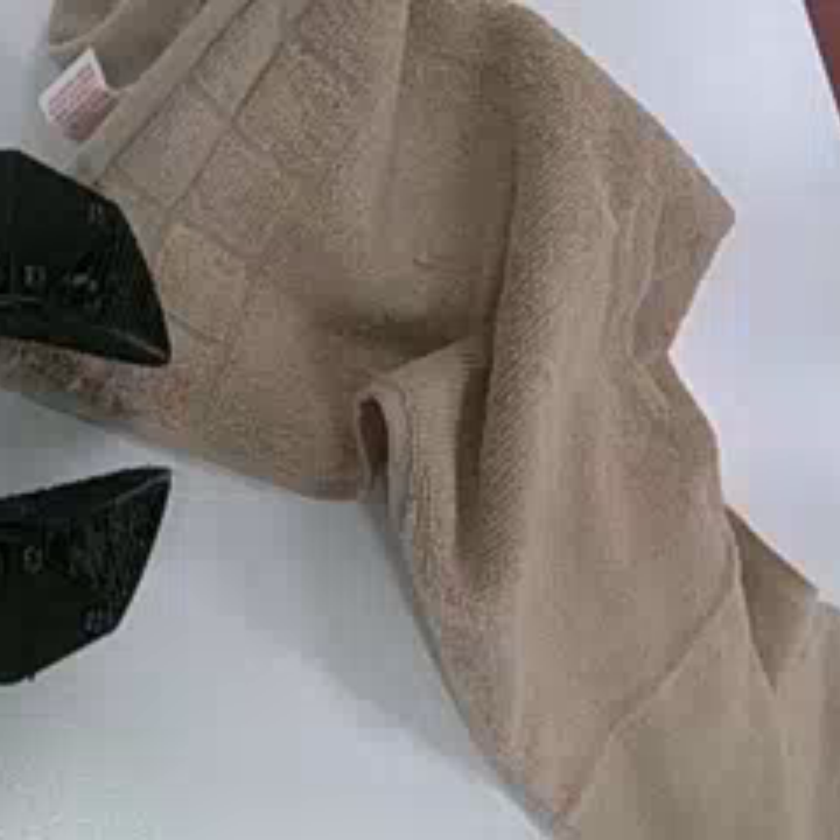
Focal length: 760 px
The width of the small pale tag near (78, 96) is 1.9 cm.
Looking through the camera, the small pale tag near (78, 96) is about 20.1 cm away.
